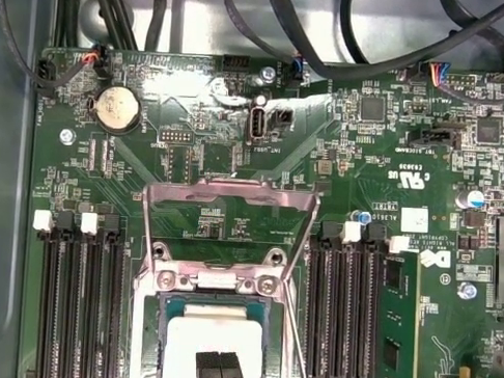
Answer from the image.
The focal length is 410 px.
How far should the jaws open to grab the round coin battery in inches? Reply in plain English.
For the round coin battery, the width is 0.9 in.
What's the as-the-crow-flies distance from the green motherboard seen at x=176, y=113 to the round coin battery seen at x=114, y=108 in inches? Reply in plain English.
The green motherboard and the round coin battery sit about 1.2 in from each other.
Depth reading at the green motherboard in inches? Reply in plain English.
The z-distance from the camera to the green motherboard is 7.8 in.
